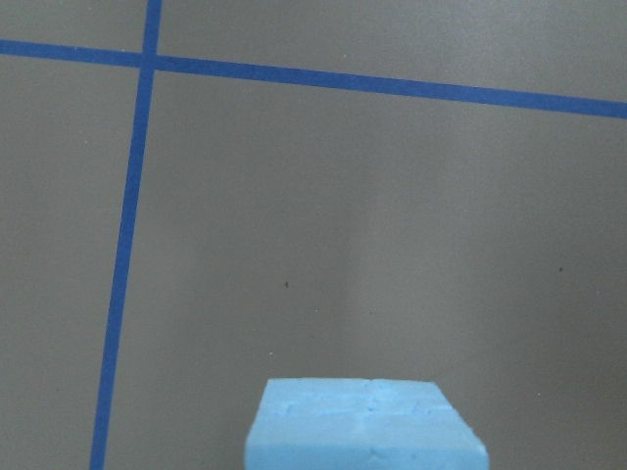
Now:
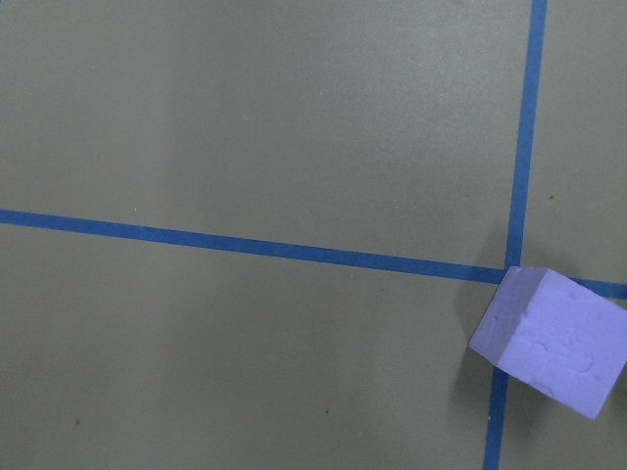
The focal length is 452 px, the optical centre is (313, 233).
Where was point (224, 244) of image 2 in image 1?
[445, 93]
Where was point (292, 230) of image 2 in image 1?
[522, 77]
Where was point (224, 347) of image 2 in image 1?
[447, 204]
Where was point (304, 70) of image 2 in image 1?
out of view
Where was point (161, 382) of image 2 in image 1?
[376, 242]
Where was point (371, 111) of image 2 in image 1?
out of view
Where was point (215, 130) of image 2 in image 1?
out of view
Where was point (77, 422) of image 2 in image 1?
[285, 286]
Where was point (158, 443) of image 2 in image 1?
[374, 306]
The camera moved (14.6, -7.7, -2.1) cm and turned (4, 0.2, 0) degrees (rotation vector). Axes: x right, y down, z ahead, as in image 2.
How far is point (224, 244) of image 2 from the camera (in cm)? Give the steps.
Match in image 1: (445, 93)
Lens distortion: small
With the camera's turn undone = (445, 93) rotated by (-4, -0.2, 0) degrees = (441, 127)
Parallax in x = 441 - 224 = 217 px
Pixels from centre = 441 - 313 = 128 px
Depth = (focal length * move right - pixels from centre * move ahead) / parallax = (452 * 14.6 - 128 * (-2.1)) / 217 = (6599.2 - (-268.8)) / 217 = 6868 / 217 = 31.6 cm
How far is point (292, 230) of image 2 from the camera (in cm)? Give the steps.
Match in image 1: (522, 77)
Lens distortion: small
With the camera's turn undone = (522, 77) rotated by (-4, -0.2, 0) degrees = (516, 112)
Parallax in x = 516 - 292 = 224 px
Pixels from centre = 516 - 313 = 203 px
Depth = (focal length * move right - pixels from centre * move ahead) / parallax = (452 * 14.6 - 203 * (-2.1)) / 224 = (6599.2 - (-426.3)) / 224 = 7025.5 / 224 = 31.4 cm
